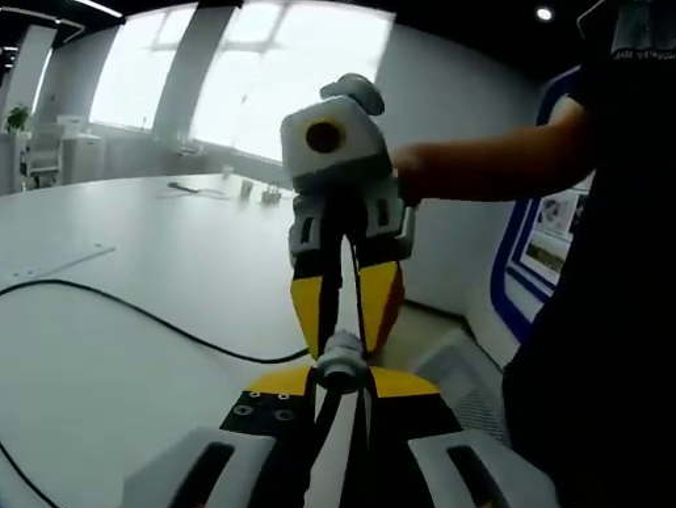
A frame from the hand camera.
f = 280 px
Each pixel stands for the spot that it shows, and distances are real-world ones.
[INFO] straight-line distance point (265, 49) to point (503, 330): 3.46 m
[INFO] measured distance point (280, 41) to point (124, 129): 2.35 m
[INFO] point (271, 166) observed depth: 2.55 m
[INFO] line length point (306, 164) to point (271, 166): 2.56 m
